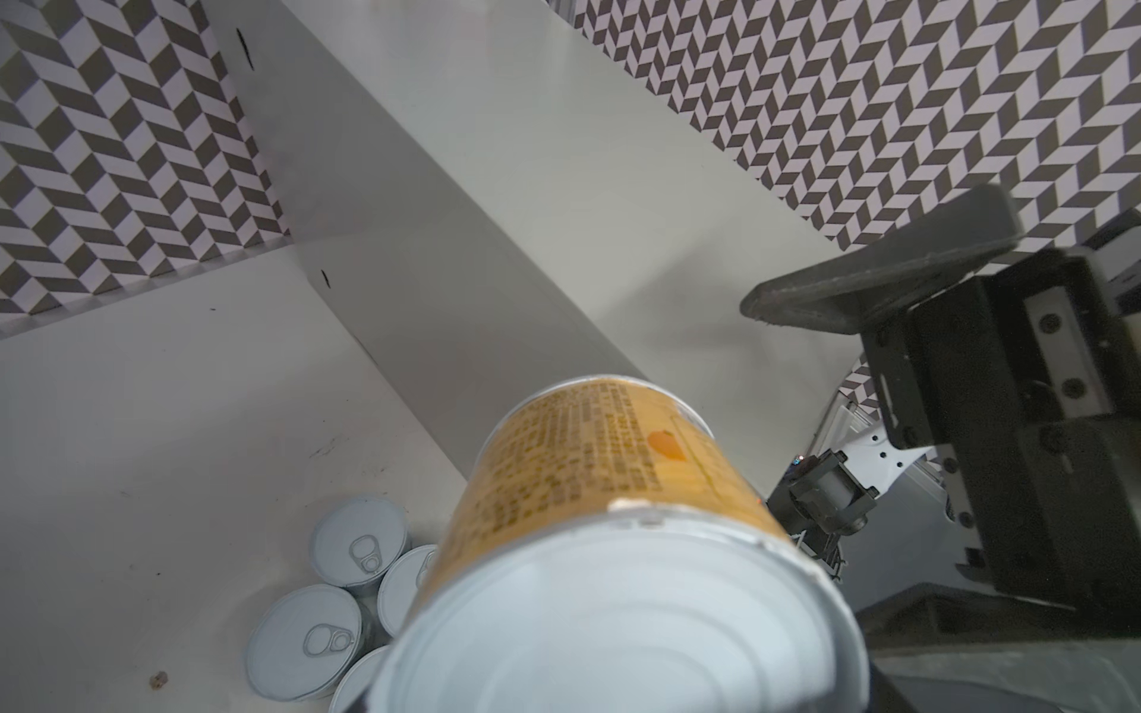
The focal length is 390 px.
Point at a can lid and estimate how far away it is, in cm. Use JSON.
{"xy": [303, 647], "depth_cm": 30.6}
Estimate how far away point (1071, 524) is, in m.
0.11
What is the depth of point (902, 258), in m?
0.13
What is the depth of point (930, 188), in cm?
54.3
